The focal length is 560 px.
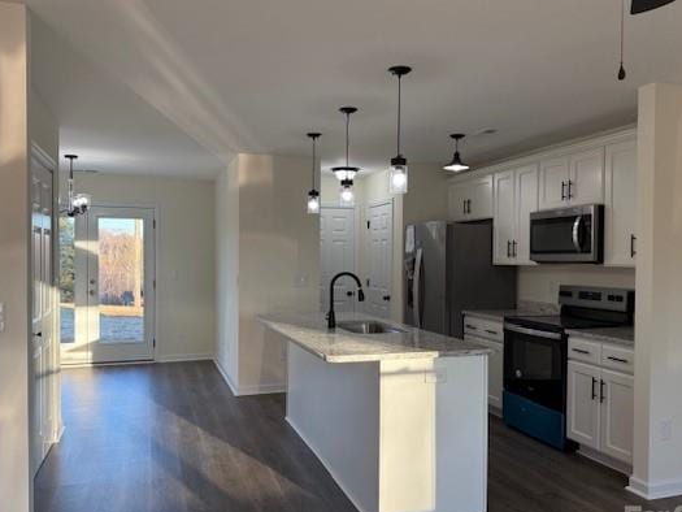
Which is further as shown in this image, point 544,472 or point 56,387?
point 56,387

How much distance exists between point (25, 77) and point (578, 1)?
229 cm

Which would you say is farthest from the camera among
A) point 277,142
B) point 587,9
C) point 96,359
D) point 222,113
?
point 96,359

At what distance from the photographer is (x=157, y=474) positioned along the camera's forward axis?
3606 mm

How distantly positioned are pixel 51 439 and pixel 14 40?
2.99m

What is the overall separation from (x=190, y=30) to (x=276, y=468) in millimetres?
2704

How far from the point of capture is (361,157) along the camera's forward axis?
584 cm

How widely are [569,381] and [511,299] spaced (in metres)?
1.65

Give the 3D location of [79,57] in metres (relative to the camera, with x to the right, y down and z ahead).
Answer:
(-1.39, -1.05, 3.03)

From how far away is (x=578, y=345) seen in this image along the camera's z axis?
12.7 feet

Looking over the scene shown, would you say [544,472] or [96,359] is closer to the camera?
[544,472]

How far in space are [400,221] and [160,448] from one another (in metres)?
3.34

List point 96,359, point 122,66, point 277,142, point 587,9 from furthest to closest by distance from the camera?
point 96,359, point 277,142, point 122,66, point 587,9

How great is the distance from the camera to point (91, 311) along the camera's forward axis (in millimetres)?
7050

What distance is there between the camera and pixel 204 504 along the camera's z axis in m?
3.17

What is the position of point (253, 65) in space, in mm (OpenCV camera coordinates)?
(-469, -1024, 3058)

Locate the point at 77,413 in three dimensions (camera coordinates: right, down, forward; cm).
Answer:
(-236, 141, 500)

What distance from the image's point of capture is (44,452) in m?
3.90

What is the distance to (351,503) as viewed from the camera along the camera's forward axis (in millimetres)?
3170

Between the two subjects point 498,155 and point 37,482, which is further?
point 498,155

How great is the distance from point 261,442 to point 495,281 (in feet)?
8.89

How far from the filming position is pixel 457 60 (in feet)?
9.67

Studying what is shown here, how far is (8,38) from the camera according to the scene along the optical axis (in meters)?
2.34
